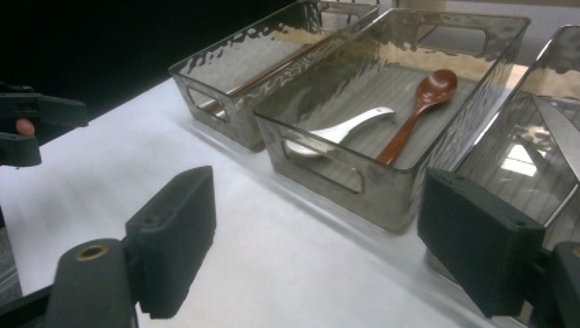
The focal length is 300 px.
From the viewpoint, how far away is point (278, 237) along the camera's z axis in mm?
260

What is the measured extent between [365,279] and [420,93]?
0.745 feet

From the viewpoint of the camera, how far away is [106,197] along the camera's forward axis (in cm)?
33.9

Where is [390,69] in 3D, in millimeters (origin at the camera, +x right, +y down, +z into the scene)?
(144, -136, 424)

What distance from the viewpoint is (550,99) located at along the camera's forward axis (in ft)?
1.051

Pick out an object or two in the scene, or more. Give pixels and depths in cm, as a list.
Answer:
- white table (274,272): 23.7 cm

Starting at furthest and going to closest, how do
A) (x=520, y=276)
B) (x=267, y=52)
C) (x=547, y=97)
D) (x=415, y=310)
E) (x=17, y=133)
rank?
(x=267, y=52) > (x=547, y=97) > (x=17, y=133) > (x=415, y=310) > (x=520, y=276)

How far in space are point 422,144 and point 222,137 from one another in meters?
0.236

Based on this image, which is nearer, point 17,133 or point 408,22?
point 17,133

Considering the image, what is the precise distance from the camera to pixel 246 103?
30.3 cm

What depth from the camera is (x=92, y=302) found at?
49mm

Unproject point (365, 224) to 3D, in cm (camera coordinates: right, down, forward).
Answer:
(6.5, 5.2, 25.2)

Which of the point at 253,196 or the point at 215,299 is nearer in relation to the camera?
the point at 215,299

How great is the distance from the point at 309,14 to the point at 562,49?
34.8cm

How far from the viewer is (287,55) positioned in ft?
1.713

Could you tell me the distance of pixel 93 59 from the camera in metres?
0.524

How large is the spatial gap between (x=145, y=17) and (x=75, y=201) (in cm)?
35.9

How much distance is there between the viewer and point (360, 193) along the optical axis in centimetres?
23.2
